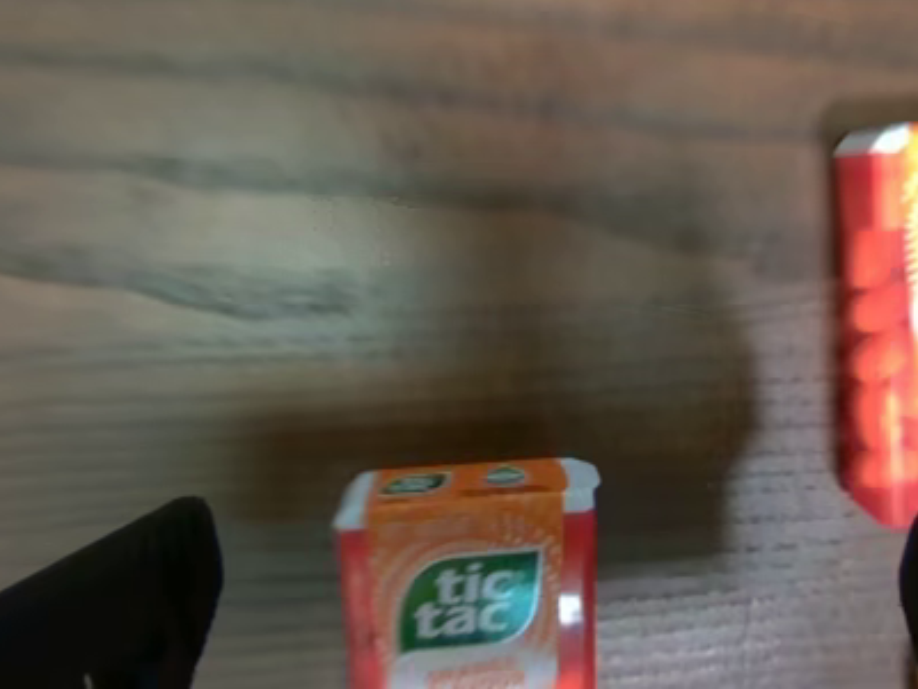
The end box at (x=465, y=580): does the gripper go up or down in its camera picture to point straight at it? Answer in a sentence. The answer is down.
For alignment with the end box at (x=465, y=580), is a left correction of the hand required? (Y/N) Y.
